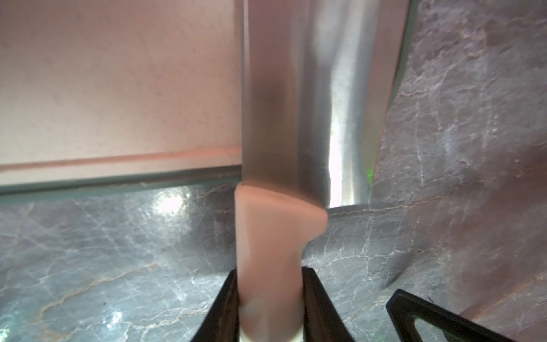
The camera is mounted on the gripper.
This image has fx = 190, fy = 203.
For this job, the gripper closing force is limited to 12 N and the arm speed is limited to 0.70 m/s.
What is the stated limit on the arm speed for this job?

0.70 m/s

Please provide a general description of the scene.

A knife with a pale handle and a shiny metal blade lies partly over a light-coloured board. The board rests on a grey surface. Dark gripper parts are visible near the handle at the bottom of the photo.

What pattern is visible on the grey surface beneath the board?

Marble-like veining

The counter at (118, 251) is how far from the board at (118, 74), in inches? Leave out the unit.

2.8

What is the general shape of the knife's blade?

The visible part of the blade is broad and roughly rectangular.

